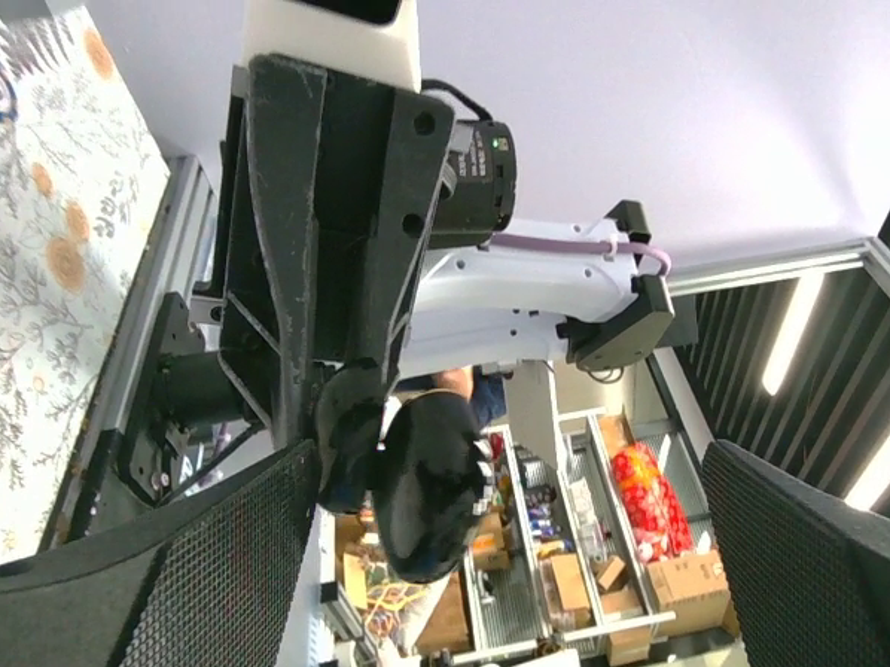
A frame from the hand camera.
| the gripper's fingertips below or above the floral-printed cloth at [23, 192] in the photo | Below. |
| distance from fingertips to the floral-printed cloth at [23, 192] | 42.6 cm. |
